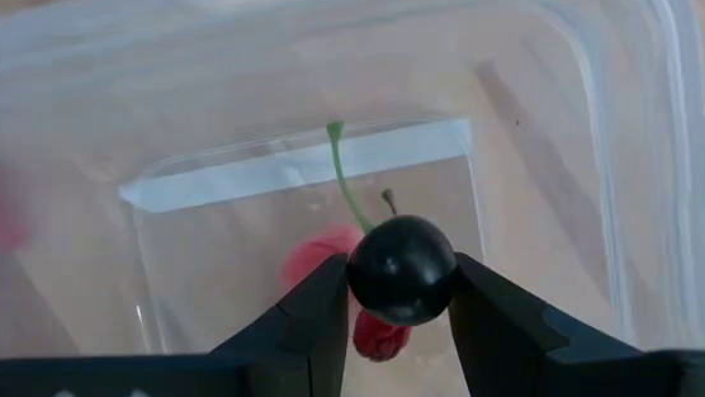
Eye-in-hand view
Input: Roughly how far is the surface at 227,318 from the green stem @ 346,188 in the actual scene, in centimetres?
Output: 6.3 cm
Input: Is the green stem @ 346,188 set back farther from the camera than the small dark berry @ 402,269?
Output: yes
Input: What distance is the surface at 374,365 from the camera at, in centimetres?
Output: 14.2 cm
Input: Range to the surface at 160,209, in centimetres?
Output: 14.3 cm
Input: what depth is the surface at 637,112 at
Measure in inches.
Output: 4.8 in
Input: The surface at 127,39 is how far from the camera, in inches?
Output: 5.4 in
